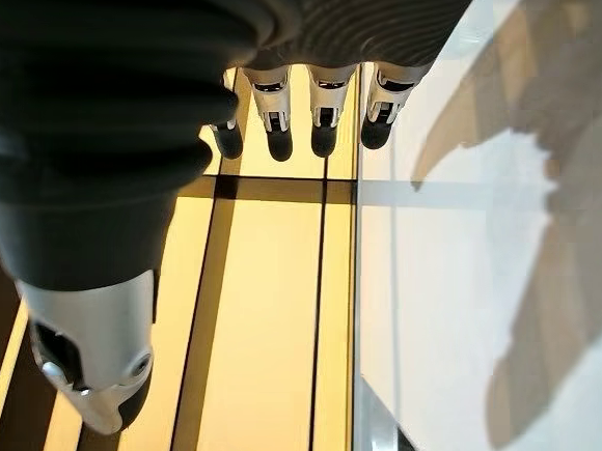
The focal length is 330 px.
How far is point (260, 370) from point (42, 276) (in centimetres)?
56.2

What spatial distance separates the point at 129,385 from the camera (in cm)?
7.4

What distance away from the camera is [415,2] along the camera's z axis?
0.081 meters

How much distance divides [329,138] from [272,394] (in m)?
0.505

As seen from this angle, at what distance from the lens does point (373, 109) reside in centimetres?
15.2

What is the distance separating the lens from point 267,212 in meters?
0.670

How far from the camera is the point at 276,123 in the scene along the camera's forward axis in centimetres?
16.6

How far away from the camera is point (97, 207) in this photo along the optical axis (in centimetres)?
5.5

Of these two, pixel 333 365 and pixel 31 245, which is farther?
pixel 333 365

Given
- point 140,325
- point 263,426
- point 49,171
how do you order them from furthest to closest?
point 263,426 > point 140,325 > point 49,171

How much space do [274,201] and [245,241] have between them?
10.2cm

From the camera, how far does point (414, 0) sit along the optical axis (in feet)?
0.265

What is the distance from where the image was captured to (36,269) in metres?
0.058

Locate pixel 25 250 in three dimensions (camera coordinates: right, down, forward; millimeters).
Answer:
(-50, 4, 56)

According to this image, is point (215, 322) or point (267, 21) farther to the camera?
point (215, 322)

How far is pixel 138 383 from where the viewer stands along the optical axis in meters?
0.076

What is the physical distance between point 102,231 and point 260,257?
0.585m

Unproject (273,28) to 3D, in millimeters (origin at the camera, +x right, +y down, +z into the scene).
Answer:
(-5, -38, 66)

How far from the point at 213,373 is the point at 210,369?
0.46 inches

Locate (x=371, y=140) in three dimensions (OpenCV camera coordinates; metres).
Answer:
(0.035, -0.042, 0.169)

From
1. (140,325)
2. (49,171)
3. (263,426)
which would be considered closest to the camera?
(49,171)

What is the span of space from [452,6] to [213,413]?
0.621m

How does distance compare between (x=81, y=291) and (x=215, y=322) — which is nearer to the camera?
(x=81, y=291)
